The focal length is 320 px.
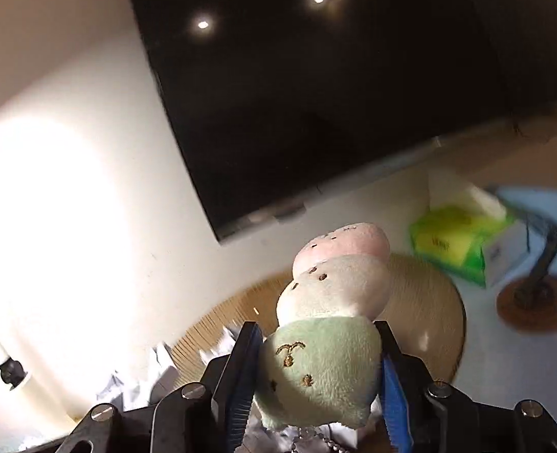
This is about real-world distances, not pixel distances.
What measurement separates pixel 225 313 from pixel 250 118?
216mm

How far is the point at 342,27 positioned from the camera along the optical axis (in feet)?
0.89

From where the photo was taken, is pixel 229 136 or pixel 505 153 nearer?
pixel 229 136

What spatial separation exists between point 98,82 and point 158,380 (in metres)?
0.35

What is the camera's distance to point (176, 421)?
60 mm

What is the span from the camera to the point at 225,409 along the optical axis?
6.9cm

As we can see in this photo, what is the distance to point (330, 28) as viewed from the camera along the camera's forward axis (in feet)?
0.88

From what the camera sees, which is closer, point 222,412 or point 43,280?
point 222,412

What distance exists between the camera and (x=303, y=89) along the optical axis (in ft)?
0.88

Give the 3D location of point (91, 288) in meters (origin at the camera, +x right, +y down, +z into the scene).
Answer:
(-0.252, 0.078, 0.369)

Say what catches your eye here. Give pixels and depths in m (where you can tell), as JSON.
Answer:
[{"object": "dark monitor", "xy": [350, 39], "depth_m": 0.274}, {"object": "bowl", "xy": [431, 290]}, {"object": "green tissue box", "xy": [467, 239], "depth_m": 0.320}, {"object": "plush toy", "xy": [326, 370], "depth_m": 0.089}, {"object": "small stand", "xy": [538, 290], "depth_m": 0.240}]

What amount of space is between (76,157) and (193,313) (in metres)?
0.26

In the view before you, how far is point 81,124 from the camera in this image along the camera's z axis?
0.34m

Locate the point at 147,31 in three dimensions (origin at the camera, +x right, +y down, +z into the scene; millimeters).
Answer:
(-123, -176, 232)

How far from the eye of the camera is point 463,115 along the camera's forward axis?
307 millimetres

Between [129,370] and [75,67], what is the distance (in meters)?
0.42

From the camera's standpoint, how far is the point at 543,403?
5.69 inches

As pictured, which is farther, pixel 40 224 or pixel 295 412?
pixel 40 224
